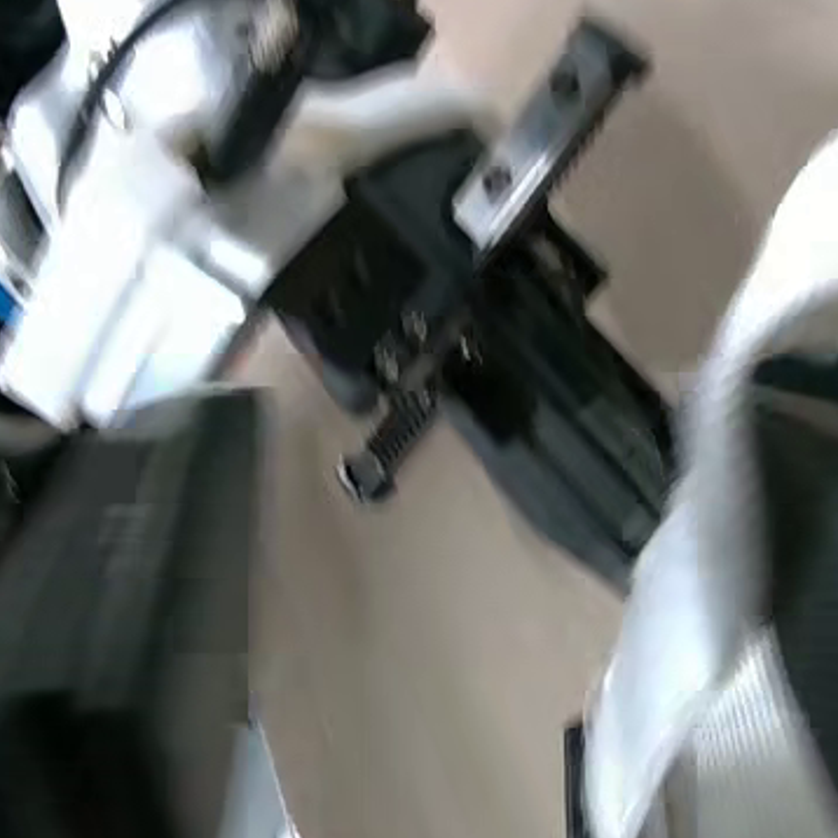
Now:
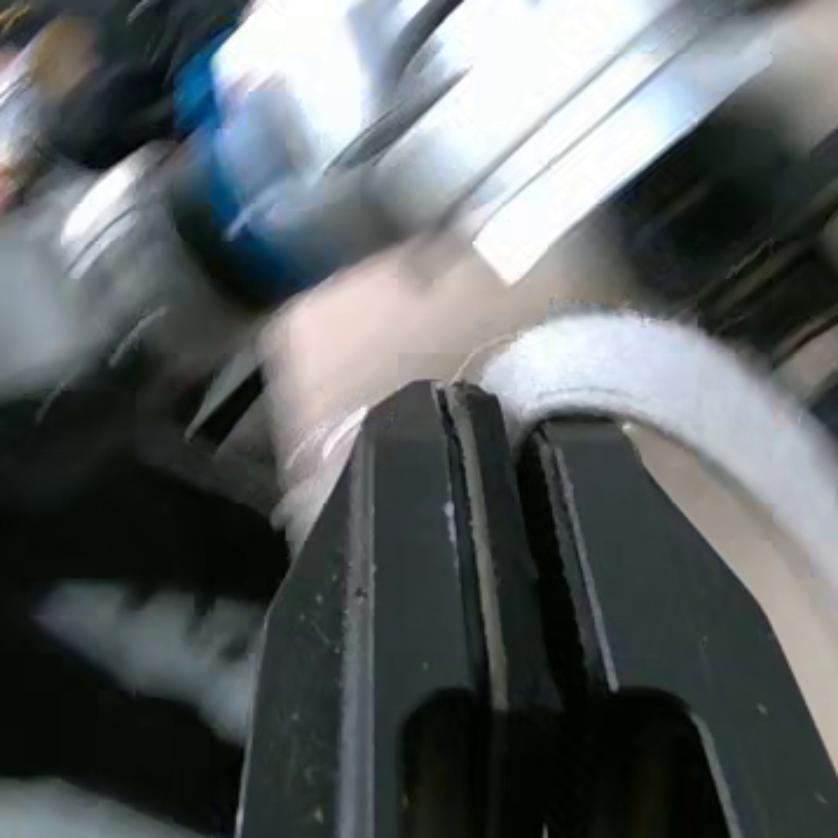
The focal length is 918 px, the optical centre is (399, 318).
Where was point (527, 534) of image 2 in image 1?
on the gripper
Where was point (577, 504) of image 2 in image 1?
on the gripper
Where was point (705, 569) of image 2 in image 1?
on the gripper
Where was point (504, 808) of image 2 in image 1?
on the gripper
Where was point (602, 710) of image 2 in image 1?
on the gripper
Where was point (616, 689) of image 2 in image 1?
on the gripper
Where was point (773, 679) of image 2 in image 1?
on the gripper
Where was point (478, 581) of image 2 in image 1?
on the gripper
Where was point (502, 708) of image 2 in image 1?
on the gripper
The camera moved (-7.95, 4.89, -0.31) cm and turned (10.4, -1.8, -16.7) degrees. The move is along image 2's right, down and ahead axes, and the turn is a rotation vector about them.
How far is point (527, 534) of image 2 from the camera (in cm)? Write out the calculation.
Match in image 1: it moves with the camera, so can't triangulate
Depth by eye ≈ 7.0 cm
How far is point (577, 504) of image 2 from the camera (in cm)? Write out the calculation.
Match in image 1: it moves with the camera, so can't triangulate
Depth by eye ≈ 6.9 cm
